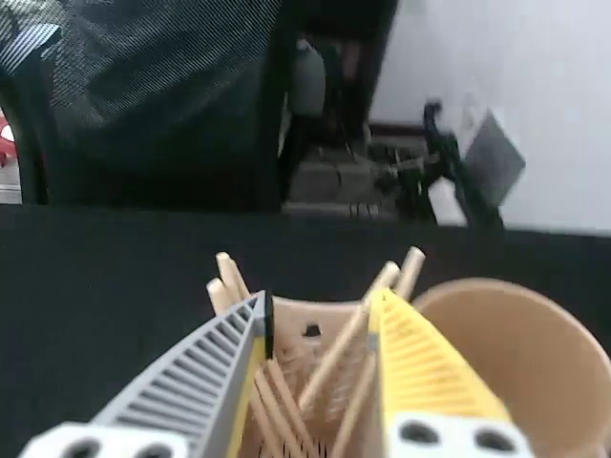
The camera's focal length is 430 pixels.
Find the depth of point (x=477, y=195). [meters] Tell me briefly.
I'd estimate 1.231 m.
how far behind point (x=558, y=213), depth-wise, is point (x=504, y=62)? [meters] Tell me briefly.
0.166 m more distance.
Point (x=158, y=131) is how far from the camera? [meters] Tell me briefly.
About 0.572 m from the camera.
How far off is point (x=26, y=398) from whoever took this picture? [meters] Tell me briefly.
The depth is 0.302 m.
